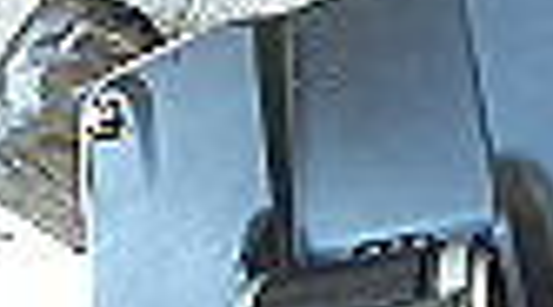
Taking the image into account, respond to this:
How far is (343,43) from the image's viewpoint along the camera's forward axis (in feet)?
1.83

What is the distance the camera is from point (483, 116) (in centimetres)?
44.2

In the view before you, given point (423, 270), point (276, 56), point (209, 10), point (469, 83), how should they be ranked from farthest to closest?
point (209, 10) > point (276, 56) > point (469, 83) > point (423, 270)

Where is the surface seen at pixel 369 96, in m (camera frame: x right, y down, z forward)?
(0.081, -0.049, 0.525)

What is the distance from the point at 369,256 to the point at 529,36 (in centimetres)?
20.2

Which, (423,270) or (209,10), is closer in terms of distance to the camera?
(423,270)

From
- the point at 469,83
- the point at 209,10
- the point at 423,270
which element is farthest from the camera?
the point at 209,10

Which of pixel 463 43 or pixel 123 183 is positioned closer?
pixel 463 43

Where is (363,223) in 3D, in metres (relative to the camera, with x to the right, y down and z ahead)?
(0.072, 0.058, 0.494)

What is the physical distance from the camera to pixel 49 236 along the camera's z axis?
850 millimetres

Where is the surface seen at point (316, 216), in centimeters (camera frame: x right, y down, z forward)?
(3.5, 5.5, 52.2)

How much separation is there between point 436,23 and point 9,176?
1.872 ft

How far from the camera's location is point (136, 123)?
2.077ft

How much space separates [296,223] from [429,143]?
13.8cm

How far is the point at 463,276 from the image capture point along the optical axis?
0.34m

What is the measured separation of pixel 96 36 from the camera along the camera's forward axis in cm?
78.8

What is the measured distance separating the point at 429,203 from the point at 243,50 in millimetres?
235

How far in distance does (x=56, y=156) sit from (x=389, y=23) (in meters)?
0.49

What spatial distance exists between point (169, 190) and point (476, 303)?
0.35 m

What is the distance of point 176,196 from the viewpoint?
599 mm

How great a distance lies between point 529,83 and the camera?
42.1 centimetres

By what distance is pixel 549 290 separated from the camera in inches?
14.34

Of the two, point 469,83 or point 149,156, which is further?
point 149,156
